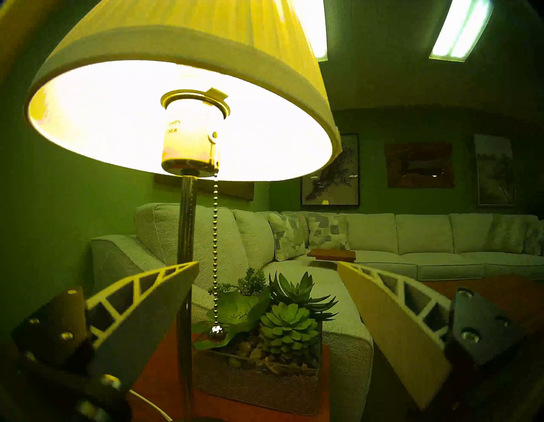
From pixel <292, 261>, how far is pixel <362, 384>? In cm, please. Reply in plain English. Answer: Going straight from pixel <292, 261> to pixel <362, 384> covers 133.4 centimetres.
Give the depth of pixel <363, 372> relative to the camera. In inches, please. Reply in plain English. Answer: From the lens, pixel <363, 372> is about 16.5 inches away.
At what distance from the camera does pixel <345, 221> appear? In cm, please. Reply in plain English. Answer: Looking through the camera, pixel <345, 221> is about 237.8 centimetres away.
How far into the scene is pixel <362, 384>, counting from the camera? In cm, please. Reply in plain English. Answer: Pixel <362, 384> is at a depth of 41.7 centimetres.
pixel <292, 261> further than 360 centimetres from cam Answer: no
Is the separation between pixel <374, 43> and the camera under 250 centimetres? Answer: yes
